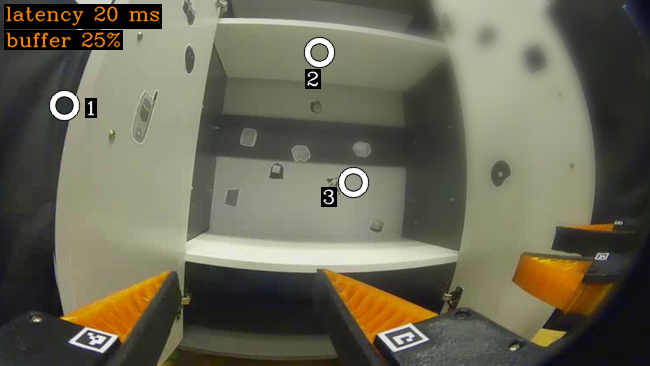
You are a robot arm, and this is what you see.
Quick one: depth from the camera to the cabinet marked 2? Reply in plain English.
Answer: 51.6 centimetres or so.
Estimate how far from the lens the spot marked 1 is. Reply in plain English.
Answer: It's about 59.5 centimetres away.
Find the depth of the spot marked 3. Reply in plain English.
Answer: It's about 70.5 centimetres away.
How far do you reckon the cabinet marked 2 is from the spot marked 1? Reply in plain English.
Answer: approx 89.5 centimetres
